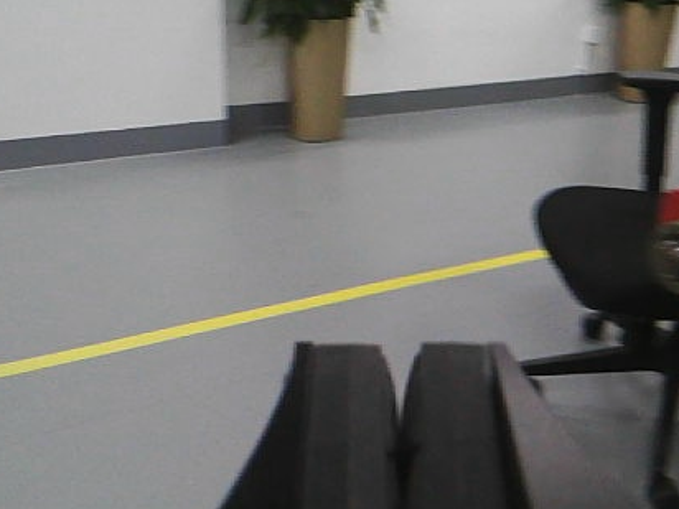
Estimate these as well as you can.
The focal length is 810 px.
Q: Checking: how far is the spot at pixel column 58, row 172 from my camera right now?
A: 3.041 metres
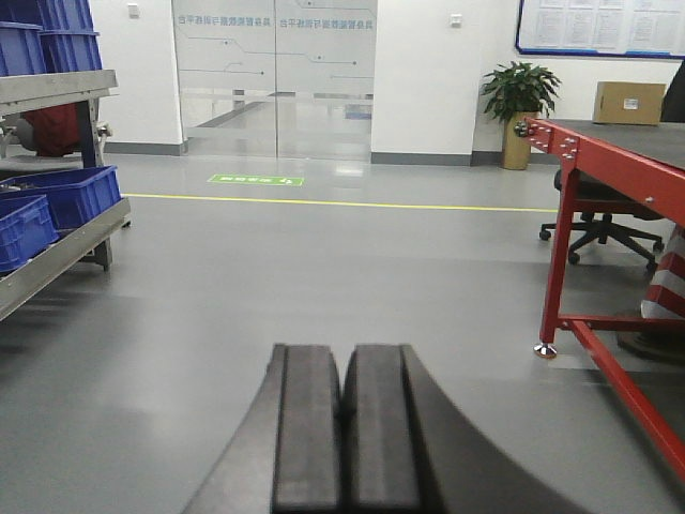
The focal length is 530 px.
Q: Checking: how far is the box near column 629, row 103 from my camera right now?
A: 1.953 metres
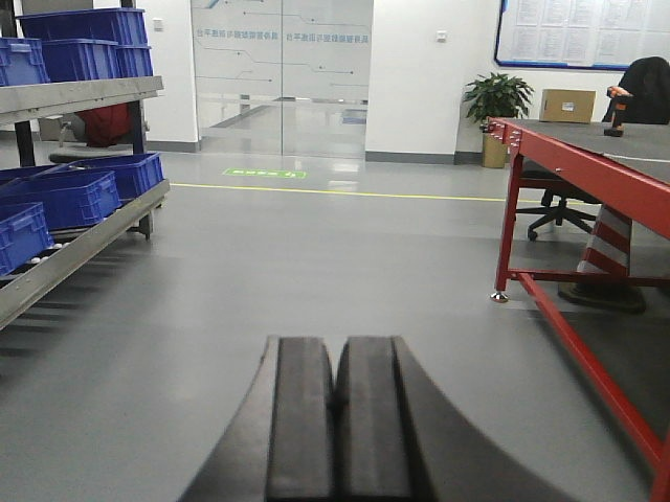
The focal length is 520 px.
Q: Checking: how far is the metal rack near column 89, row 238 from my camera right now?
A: 1.944 metres
